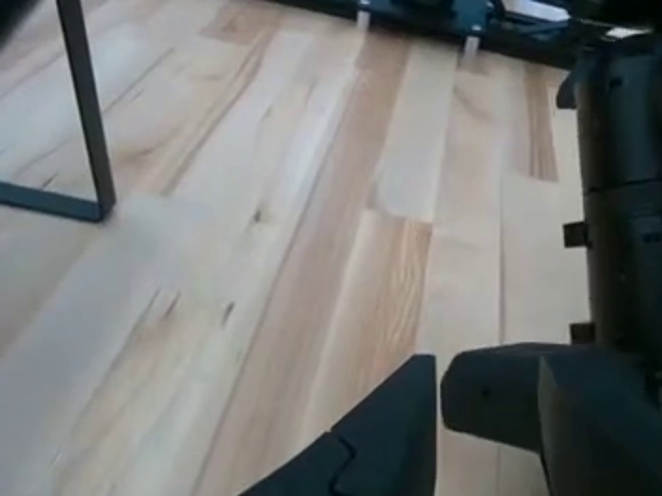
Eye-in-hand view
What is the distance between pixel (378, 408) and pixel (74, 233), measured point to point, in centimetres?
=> 30.0
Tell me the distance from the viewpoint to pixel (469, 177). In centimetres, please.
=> 42.2
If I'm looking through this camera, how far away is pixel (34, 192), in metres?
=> 0.365
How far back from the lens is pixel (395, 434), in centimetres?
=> 7.2
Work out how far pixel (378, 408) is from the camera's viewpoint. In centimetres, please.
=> 8.1
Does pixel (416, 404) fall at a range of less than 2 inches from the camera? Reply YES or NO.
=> NO
